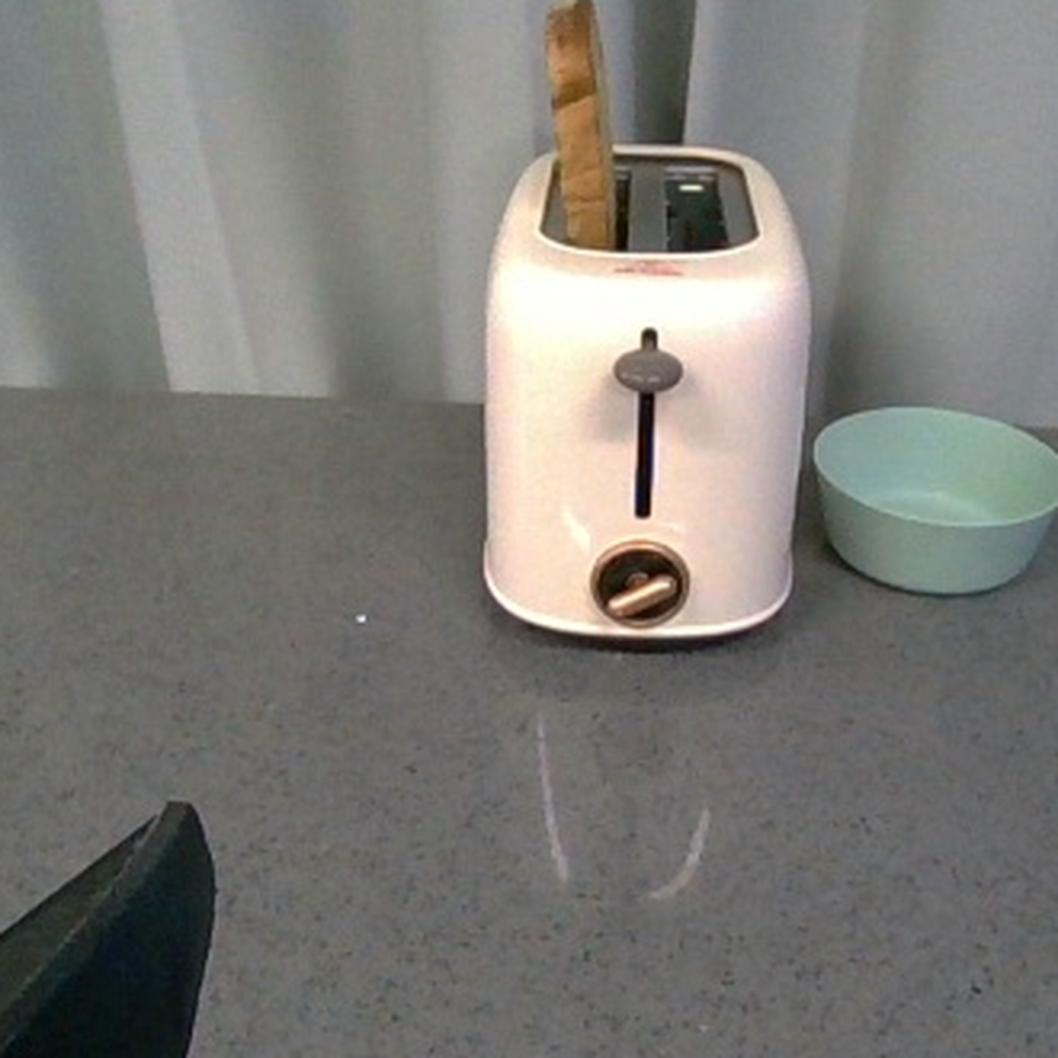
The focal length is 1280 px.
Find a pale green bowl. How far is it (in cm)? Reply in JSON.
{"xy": [912, 537], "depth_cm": 56.8}
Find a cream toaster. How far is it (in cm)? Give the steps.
Location: (649, 360)
Edges: (485, 394), (803, 394)
Apparent size = 803 − 485 = 318 px
Real size ≈ 12.2 cm
Depth = focal length × real size / apparent size = 1280 × 12.2 / 318 = 49.1 cm
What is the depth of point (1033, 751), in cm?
49.8
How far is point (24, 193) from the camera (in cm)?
72.4
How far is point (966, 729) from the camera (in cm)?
51.1
